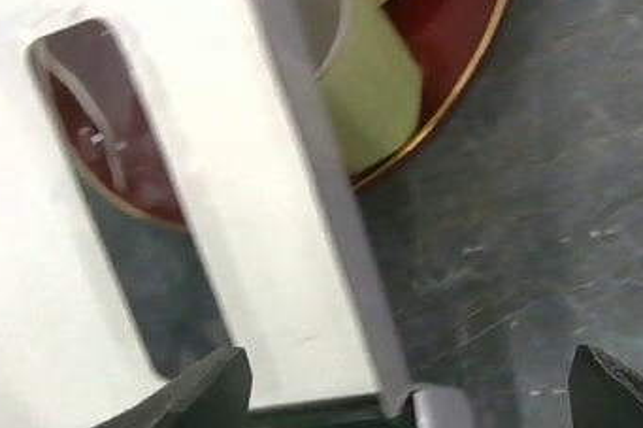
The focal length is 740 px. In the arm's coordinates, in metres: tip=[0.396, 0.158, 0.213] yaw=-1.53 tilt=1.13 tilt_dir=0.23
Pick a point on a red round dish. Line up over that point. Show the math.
Red round dish: at (449, 6)
Where the gripper would land: (576, 403)
Gap right in the picture ≈ -0.051 m
Gap up in the picture ≈ 0.198 m
Picture right, in the arm's axes = (cos(yaw), sin(yaw)) = (cos(-1.53), sin(-1.53)) = (0.041, -0.999)
Picture up, in the arm's axes = (-sin(yaw), cos(yaw)) = (0.999, 0.041)
Move = gap right × picture right + gap up × picture up = -0.051 × (0.041, -0.999) + 0.198 × (0.999, 0.041) = (0.196, 0.059) m
Target = tip + move = (0.396, 0.158) + (0.196, 0.059) = (0.592, 0.217) m
Distance to move = √(0.196² + 0.059²) = 0.205 m
Lined up before the move (within 0.02 m)? 0.205 ≥ 0.02, so no
